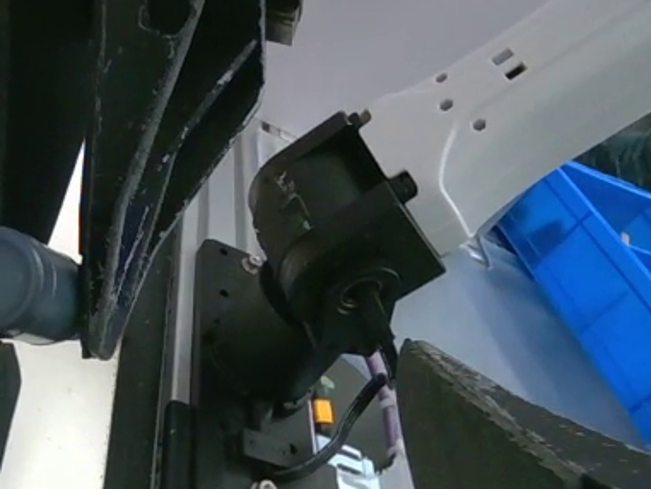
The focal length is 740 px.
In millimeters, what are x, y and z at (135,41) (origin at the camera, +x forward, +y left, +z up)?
(125, 33, 35)

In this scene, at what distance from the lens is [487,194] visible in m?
0.339

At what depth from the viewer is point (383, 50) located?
2.120ft

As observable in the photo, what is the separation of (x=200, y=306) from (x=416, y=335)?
200 mm

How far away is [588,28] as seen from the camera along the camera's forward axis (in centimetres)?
32.7

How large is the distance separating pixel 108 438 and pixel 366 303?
5.28 inches

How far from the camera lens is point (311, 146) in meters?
0.349

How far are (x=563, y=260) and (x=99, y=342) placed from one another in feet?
2.222

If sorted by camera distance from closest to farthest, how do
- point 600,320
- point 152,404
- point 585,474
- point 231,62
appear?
1. point 585,474
2. point 231,62
3. point 152,404
4. point 600,320

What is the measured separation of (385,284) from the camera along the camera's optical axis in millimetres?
335

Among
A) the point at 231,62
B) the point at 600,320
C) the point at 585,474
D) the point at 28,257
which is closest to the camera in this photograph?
the point at 585,474

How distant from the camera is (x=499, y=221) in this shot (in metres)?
0.844

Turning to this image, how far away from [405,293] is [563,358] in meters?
0.390

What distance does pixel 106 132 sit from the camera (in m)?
0.134

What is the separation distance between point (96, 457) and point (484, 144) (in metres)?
0.218

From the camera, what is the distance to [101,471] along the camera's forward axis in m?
0.318

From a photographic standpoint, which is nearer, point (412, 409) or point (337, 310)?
point (412, 409)

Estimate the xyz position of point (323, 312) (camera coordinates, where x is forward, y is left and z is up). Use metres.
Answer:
(0.335, 0.002, -0.030)

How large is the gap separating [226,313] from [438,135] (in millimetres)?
147

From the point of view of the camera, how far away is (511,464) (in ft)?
0.305

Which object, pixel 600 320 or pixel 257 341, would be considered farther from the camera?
pixel 600 320

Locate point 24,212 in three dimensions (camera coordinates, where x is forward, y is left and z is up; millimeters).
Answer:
(150, 64, 7)
